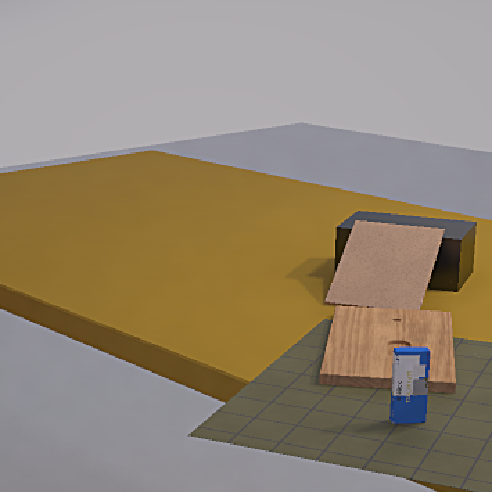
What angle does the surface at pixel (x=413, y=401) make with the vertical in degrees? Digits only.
0

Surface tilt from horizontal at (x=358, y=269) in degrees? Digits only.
31

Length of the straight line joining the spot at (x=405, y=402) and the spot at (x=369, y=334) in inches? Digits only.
7

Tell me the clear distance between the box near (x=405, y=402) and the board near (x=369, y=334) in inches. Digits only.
2

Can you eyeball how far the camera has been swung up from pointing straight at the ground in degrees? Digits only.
75

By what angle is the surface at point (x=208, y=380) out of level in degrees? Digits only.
90

